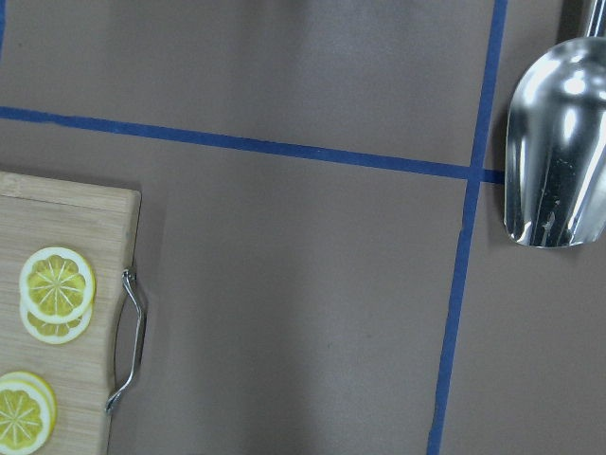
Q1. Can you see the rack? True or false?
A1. false

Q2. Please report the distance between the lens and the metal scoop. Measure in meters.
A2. 0.312 m

